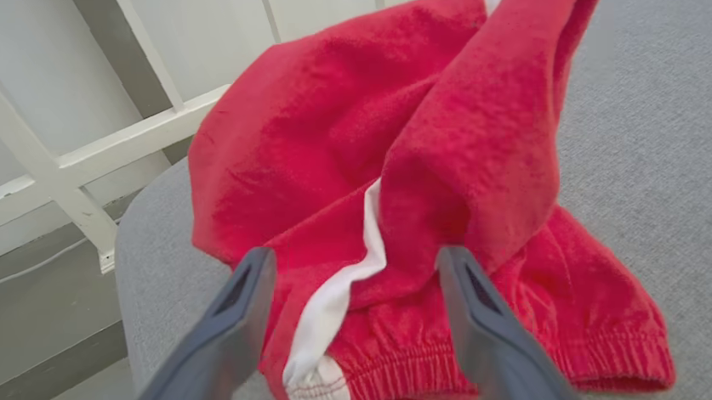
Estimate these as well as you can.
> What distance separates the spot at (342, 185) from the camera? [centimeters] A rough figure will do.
17
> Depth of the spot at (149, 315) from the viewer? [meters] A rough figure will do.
0.21
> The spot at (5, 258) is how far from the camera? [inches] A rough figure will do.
25
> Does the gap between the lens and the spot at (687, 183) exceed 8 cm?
yes
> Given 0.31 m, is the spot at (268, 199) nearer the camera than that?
yes
